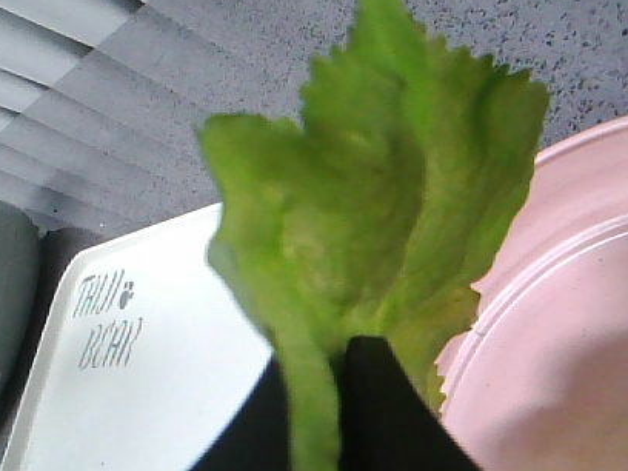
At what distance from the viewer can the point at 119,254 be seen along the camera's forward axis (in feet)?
1.76

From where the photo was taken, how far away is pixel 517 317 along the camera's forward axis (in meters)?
0.23

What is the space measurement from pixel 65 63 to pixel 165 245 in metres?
0.49

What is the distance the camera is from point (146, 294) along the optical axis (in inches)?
18.61

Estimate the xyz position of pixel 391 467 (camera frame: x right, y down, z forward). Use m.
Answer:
(0.008, 0.025, 0.083)

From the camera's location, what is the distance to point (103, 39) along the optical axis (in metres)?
0.83

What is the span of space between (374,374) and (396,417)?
1.2cm

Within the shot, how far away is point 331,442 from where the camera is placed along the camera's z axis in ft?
0.29

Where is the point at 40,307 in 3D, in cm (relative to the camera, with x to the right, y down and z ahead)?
(-22.4, 5.8, 63.6)

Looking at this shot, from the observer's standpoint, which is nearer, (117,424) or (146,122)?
(117,424)

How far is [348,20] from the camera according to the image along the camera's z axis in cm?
40.6

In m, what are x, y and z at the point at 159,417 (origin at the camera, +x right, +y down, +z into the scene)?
(-0.080, 0.095, 0.403)

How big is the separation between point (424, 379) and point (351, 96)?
0.204ft

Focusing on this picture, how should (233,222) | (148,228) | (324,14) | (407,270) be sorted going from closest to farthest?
1. (233,222)
2. (407,270)
3. (324,14)
4. (148,228)

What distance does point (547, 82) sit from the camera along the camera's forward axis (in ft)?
0.88

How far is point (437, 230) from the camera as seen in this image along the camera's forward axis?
0.425ft

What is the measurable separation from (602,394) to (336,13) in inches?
11.14

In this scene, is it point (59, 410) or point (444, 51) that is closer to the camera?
point (444, 51)

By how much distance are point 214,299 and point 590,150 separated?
0.24m

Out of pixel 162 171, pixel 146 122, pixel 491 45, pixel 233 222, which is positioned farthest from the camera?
pixel 146 122

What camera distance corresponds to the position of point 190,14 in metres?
0.64

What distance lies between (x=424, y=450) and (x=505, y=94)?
5.7cm

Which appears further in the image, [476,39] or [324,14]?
[324,14]
